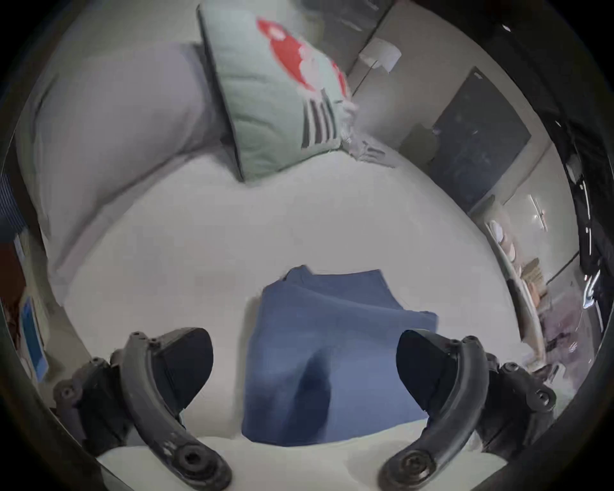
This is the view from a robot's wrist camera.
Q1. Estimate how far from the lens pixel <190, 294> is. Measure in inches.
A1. 6 in or so.

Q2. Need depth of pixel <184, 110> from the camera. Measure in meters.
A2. That's 0.19 m.

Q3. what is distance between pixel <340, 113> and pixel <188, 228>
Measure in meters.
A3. Approximately 0.64 m.

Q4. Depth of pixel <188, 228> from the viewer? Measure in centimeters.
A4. The camera is 19 cm from pixel <188, 228>.

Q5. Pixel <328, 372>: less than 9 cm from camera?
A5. No

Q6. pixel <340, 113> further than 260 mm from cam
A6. Yes

